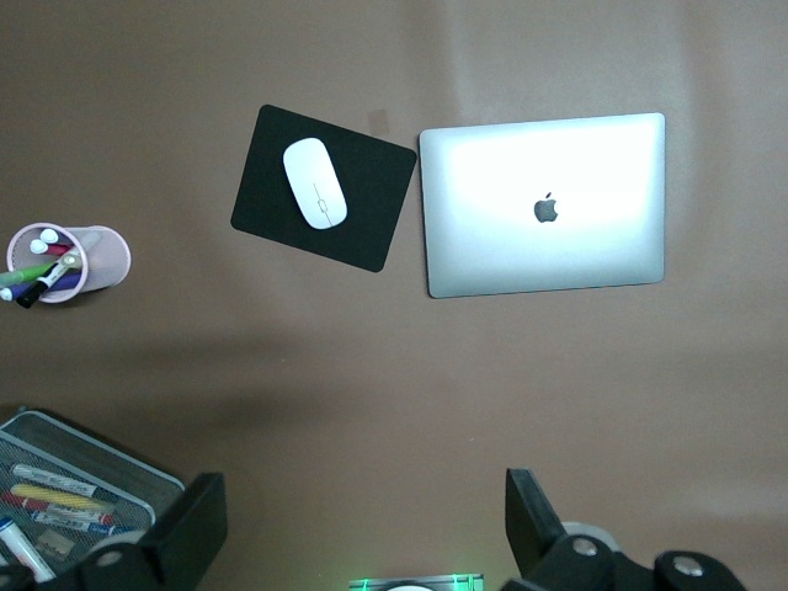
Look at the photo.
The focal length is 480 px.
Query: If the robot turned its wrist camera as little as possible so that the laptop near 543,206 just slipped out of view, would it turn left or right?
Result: left
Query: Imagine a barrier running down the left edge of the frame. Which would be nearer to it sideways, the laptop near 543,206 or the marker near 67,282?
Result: the marker
